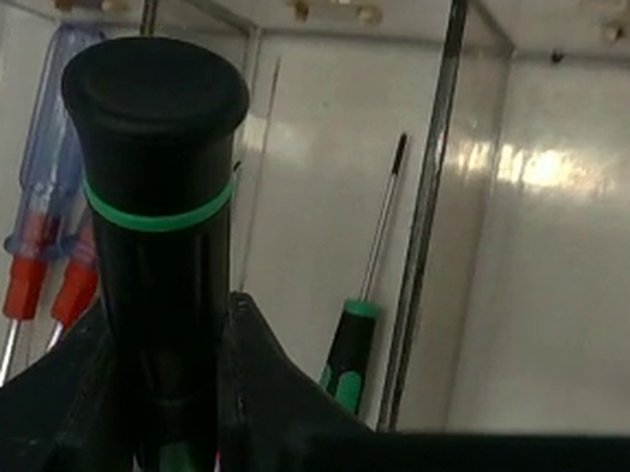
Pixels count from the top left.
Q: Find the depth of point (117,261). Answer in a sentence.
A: The distance from the camera to point (117,261) is 0.100m.
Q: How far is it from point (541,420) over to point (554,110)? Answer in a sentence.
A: The distance of point (541,420) from point (554,110) is about 0.081m.
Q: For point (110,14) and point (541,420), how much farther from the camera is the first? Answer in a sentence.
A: Relative to point (541,420), point (110,14) is further back by 0.036m.
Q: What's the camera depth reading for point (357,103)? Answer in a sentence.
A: Relative to the camera, point (357,103) sits at a depth of 0.251m.
